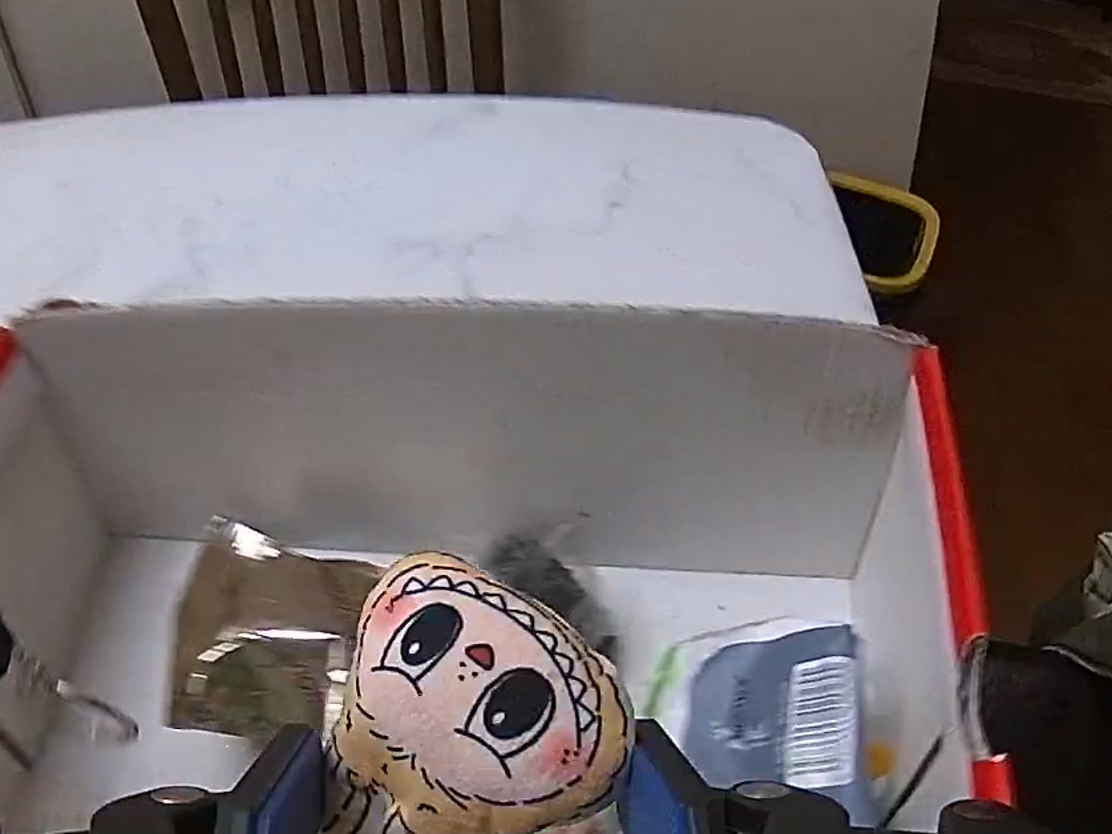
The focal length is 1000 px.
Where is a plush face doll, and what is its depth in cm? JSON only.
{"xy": [481, 729], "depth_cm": 13.1}
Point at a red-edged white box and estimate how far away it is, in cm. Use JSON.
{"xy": [726, 466], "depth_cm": 29.2}
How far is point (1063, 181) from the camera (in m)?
1.72
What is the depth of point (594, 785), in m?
0.13
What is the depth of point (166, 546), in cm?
36.1
